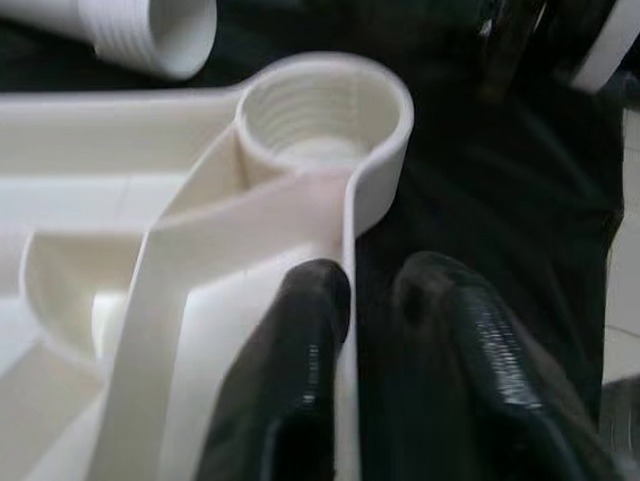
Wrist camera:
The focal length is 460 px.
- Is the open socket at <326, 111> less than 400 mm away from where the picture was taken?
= yes
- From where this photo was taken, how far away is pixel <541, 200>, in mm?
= 178
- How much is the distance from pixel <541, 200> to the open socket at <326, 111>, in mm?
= 90
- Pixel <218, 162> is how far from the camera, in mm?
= 145
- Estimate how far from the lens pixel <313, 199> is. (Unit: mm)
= 132
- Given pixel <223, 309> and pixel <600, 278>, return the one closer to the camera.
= pixel <223, 309>
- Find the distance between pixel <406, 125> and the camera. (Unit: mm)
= 140
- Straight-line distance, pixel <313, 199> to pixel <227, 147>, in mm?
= 35
